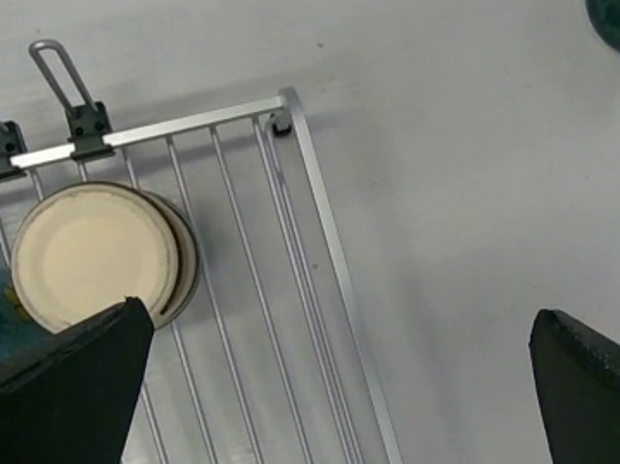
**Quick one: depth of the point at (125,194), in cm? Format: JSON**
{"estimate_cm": 28.5}

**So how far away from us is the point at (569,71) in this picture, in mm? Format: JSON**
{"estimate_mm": 450}

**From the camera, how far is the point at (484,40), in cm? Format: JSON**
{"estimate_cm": 44.4}

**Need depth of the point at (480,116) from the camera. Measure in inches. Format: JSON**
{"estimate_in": 17.4}

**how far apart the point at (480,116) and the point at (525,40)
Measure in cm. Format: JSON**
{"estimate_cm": 6.3}

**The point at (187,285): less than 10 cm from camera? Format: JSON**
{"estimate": false}

